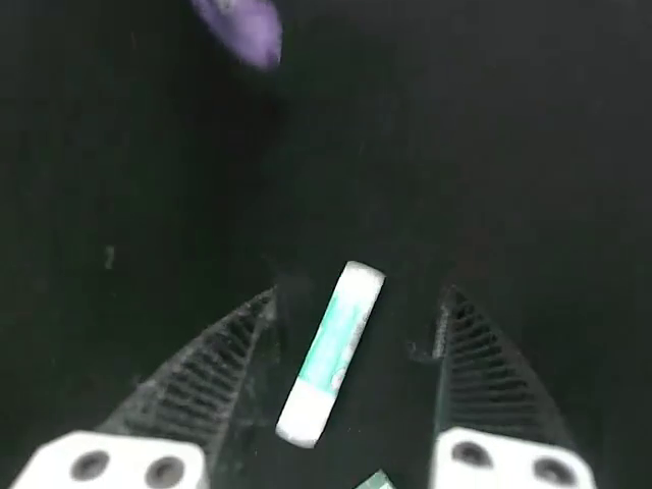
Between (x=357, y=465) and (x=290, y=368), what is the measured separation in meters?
0.055

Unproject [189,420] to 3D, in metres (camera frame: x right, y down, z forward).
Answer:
(-0.025, 0.035, 0.088)

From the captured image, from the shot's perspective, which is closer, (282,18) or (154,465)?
(154,465)

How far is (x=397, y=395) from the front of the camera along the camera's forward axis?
226 mm

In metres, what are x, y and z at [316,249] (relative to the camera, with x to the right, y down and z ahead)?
(-0.002, 0.006, 0.234)

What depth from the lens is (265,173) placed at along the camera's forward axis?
238mm

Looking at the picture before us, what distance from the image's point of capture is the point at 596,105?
255mm

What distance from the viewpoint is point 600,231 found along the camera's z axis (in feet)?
0.798

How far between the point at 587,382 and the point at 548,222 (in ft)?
0.269

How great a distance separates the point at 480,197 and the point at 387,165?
0.051 m

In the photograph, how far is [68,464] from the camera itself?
74 millimetres

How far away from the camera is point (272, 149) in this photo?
240mm

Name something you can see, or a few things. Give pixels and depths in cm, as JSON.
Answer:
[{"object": "green-and-white stick", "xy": [330, 350], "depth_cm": 22.4}]

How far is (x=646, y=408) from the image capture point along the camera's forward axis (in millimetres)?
230

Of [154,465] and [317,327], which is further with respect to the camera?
[317,327]

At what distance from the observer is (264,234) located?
0.233 metres

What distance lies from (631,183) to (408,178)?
121 mm
